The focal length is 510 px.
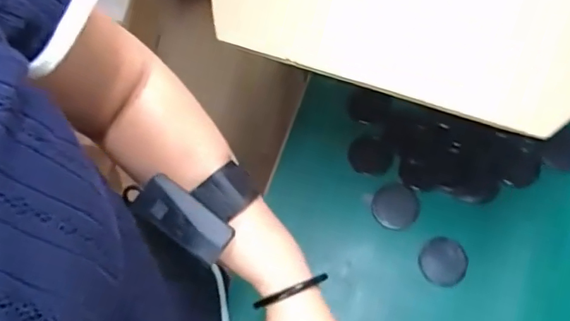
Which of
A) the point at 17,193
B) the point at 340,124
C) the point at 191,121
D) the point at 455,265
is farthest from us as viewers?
the point at 340,124

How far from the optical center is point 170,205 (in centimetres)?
34.5

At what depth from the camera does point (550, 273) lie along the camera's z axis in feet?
2.03

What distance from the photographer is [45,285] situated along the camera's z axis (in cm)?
18.5

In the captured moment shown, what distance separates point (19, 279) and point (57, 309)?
0.062ft

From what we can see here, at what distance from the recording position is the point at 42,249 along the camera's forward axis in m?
0.19

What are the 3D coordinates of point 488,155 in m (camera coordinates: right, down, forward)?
(0.231, -0.006, 0.579)

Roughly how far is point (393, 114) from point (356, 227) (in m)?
0.14

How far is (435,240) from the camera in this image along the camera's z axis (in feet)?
1.83

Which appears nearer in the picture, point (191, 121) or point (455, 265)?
point (191, 121)

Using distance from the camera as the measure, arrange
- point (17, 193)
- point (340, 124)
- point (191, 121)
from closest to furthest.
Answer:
point (17, 193) → point (191, 121) → point (340, 124)

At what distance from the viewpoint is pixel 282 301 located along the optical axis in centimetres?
37.9

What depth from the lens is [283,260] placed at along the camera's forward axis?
0.38 metres

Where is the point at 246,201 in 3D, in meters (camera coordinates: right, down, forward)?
(-0.029, 0.031, 0.382)

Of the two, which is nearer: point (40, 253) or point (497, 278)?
point (40, 253)

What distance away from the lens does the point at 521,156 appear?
575 millimetres

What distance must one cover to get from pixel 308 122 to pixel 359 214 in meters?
0.13

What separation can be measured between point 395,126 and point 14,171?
47.9 centimetres

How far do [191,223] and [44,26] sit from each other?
0.502 ft

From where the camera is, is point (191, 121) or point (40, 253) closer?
point (40, 253)

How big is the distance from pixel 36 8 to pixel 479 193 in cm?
48.3

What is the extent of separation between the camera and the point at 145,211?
0.35 meters

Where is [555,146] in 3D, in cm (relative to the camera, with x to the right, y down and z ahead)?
(30.8, -1.6, 57.8)
